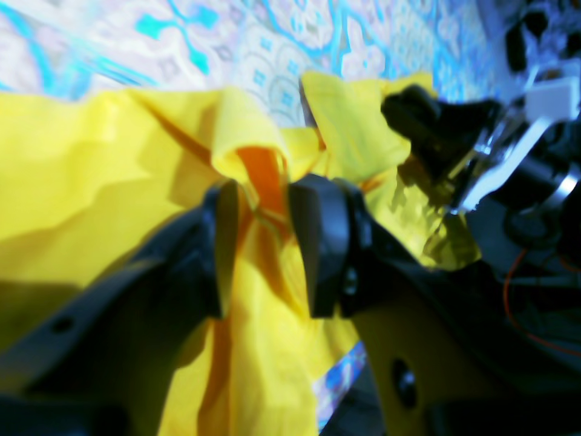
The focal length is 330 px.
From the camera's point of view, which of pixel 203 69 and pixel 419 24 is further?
pixel 419 24

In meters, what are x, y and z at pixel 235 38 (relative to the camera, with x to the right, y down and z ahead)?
(-0.040, -0.128, 0.234)

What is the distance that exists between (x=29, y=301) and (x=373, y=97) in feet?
0.98

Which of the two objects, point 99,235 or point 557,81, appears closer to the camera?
point 99,235

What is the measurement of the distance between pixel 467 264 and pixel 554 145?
14.8 cm

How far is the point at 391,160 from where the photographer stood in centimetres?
29.4

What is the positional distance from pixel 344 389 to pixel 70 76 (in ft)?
0.89

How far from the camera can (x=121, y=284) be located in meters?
0.07

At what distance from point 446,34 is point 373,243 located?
55.3cm

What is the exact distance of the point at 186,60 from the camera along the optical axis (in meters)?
0.21

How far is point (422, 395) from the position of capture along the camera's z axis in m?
0.07

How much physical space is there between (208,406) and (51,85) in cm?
18.5

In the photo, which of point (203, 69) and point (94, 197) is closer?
point (94, 197)

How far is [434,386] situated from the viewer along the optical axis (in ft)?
0.21

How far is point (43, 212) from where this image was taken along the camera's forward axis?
5.46 inches

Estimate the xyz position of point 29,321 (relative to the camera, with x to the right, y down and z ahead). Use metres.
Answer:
(-0.106, 0.042, 0.130)

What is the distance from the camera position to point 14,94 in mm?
144

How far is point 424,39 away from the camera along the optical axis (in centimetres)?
43.8

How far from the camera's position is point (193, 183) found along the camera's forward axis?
178 mm

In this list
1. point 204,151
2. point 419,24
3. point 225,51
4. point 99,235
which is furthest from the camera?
point 419,24

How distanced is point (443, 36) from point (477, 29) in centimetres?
27.4

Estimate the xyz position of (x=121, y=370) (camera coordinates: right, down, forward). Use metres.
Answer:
(-0.034, 0.030, 0.064)

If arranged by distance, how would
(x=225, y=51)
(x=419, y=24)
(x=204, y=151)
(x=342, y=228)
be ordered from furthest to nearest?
1. (x=419, y=24)
2. (x=225, y=51)
3. (x=204, y=151)
4. (x=342, y=228)
